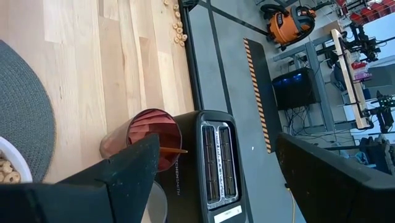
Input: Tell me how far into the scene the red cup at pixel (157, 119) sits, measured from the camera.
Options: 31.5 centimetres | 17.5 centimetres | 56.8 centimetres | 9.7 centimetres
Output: 31.5 centimetres
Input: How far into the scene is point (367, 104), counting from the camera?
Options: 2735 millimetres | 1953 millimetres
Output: 2735 millimetres
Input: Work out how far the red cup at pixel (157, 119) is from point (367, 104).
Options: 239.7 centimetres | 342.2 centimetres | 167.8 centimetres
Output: 342.2 centimetres
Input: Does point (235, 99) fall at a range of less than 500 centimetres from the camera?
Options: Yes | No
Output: Yes
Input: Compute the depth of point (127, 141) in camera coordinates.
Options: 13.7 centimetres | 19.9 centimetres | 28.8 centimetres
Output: 28.8 centimetres
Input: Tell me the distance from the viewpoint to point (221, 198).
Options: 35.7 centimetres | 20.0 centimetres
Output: 35.7 centimetres
